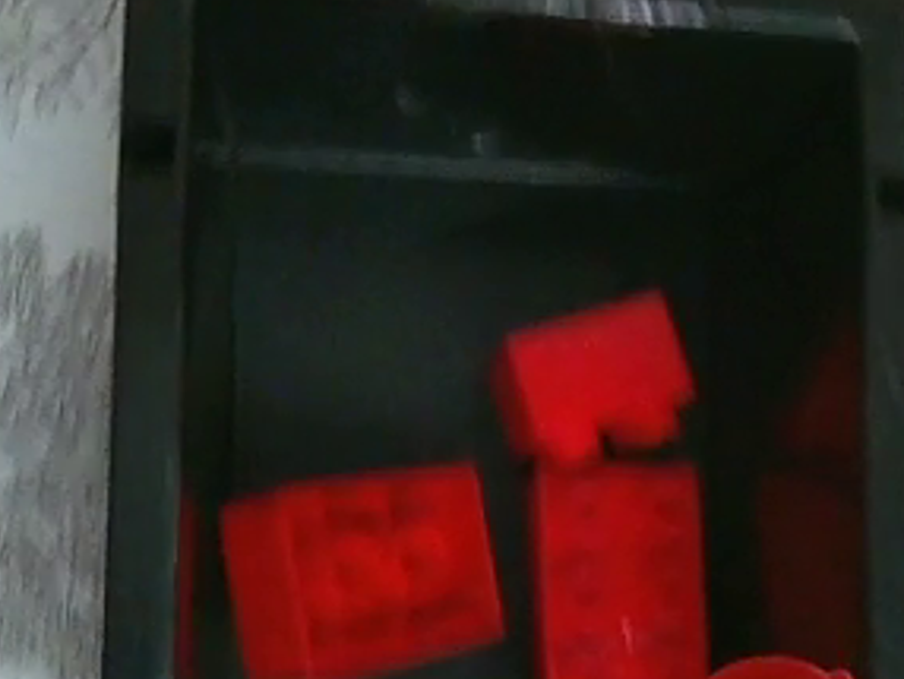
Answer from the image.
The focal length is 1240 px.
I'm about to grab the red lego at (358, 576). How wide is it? about 5 cm
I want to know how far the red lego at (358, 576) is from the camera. about 23 cm
